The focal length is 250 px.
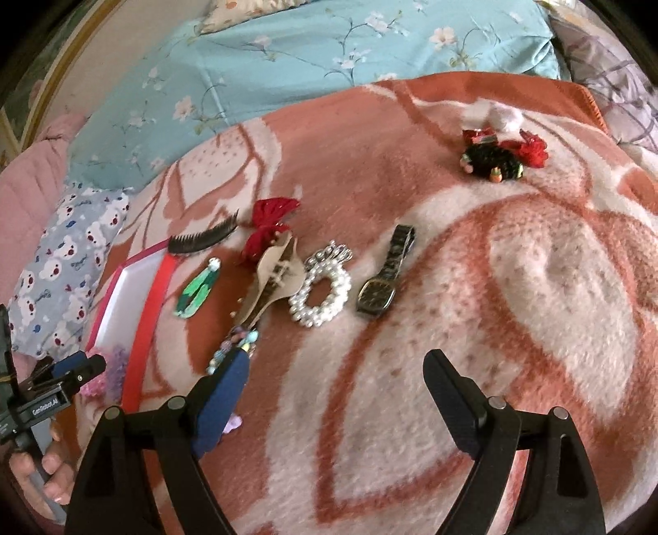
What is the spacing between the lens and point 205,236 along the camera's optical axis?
0.361m

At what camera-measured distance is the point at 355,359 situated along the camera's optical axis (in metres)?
0.172

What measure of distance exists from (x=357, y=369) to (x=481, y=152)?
0.249m

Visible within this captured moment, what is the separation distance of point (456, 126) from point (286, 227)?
0.278 metres

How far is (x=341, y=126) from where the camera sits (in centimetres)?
37.7

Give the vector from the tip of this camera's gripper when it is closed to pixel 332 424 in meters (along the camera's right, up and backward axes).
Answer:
(0.000, -0.055, -0.017)

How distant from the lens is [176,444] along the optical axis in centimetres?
5.1

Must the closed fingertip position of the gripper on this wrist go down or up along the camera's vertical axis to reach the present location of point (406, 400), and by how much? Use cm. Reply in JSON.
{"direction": "down", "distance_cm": 3.5}

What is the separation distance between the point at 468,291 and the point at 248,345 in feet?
0.631

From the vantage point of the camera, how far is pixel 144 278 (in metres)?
0.372

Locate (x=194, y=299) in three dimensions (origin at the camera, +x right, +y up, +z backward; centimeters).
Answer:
(-17.0, -2.2, -28.4)

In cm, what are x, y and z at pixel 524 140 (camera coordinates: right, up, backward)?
(24.8, 18.2, -22.0)

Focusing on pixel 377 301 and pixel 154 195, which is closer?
pixel 377 301

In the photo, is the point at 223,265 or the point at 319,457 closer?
the point at 319,457

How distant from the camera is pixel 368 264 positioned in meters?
0.223

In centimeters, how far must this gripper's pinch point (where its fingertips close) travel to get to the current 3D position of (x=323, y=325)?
7.5

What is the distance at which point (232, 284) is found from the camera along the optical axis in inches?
11.72

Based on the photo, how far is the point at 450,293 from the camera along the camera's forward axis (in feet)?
0.567

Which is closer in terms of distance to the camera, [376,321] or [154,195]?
[376,321]

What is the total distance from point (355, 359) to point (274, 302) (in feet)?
0.355

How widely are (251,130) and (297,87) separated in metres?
0.130

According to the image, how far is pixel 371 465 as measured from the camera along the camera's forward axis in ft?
0.397

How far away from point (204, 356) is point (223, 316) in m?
0.052

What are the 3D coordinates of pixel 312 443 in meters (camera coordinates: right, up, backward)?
(-0.012, -0.105, -0.143)

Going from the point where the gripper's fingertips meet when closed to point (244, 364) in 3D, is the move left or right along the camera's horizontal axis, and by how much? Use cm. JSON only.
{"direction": "left", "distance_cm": 3.8}

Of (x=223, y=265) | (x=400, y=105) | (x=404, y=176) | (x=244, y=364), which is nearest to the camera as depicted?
(x=244, y=364)

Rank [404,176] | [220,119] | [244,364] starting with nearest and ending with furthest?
1. [244,364]
2. [404,176]
3. [220,119]
